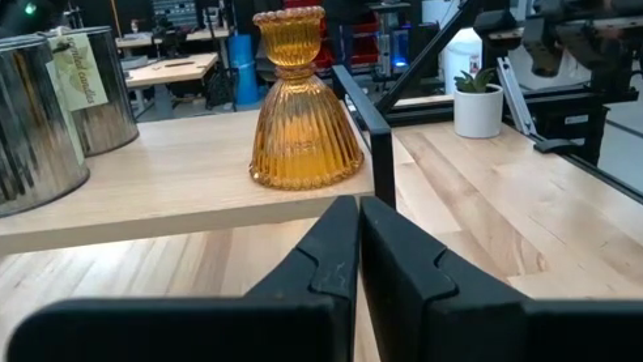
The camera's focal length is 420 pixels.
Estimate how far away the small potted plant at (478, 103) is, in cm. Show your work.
Real size ≈ 10.8 cm
Endpoints: (478, 72), (478, 137)
Size in the image = 137 − 72 = 65 px
Distance from the camera = focal length × real size ÷ size in the image = 420 × 10.8 ÷ 65 = 69.8 cm
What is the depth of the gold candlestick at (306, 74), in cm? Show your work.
Real size ≈ 9.4 cm
Endpoints: (306, 8), (306, 188)
Size in the image = 188 − 8 = 180 px
Distance from the camera = focal length × real size ÷ size in the image = 420 × 9.4 ÷ 180 = 21.9 cm
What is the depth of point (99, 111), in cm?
31.4
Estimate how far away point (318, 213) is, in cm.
21.5
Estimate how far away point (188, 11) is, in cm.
358.5
